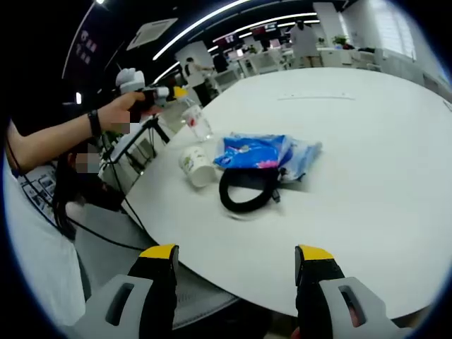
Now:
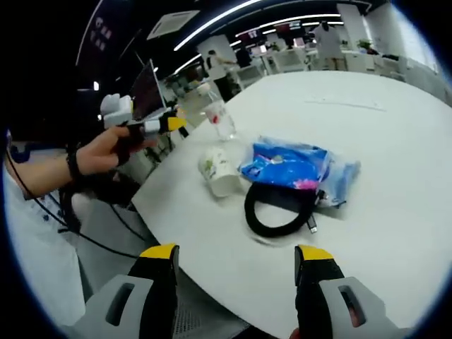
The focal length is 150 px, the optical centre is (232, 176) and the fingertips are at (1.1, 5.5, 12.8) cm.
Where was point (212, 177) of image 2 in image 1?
[191, 169]
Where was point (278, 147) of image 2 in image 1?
[245, 138]
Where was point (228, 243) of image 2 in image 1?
[208, 224]
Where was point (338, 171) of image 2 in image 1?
[301, 153]
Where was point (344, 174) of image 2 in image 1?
[305, 155]
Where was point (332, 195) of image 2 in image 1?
[294, 172]
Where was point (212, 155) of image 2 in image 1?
[190, 152]
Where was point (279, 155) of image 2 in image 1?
[246, 145]
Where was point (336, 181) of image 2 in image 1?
[299, 161]
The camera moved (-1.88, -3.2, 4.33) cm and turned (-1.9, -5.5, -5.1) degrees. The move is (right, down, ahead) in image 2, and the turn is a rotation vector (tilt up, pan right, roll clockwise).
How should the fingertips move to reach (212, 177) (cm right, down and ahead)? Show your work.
Same point in image 1: (191, 169)
Lens distortion: small
Corrected for the turn = (191, 169) rotated by (1.9, 5.5, 5.1) degrees = (207, 161)
Shift in y = 161 − 177 = -16 px
Pixels from centre = 161 − 176 = -15 px
Depth = (focal length × move down − pixels from centre × move ahead) / shift = (150 × (-3.2) − (-15) × 4.33) / (-16) = (-480 − (-64.95)) / (-16) = -415.05 / (-16) = 25.9 cm
Right of the camera = (x − centre x) × depth / focal length = (212 − 232) × 25.9 / 150 = -3.5 cm
Down from the camera = (y − centre y) × depth / focal length = (177 − 176) × 25.9 / 150 = 0.2 cm
From the fingertips = (right, down, depth) − fingertips = (-3.5, 0.2, 25.9) − (1.1, 5.5, 12.8) = (-4.6, -5.3, 13.1) cm
Between the fingers? no
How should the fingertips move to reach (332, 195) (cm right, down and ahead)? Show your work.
Same point in image 1: (294, 172)
Lens distortion: too large to triangulate
Estimated depth ≈ 18.0 cm
Right of the camera ≈ 14.5 cm
Down from the camera ≈ 2.8 cm
From the fingertips = (right, down, depth) − fingertips = (14.5, 2.8, 18.0) − (1.1, 5.5, 12.8) = (13.4, -2.7, 5.2) cm
Between the fingers? no
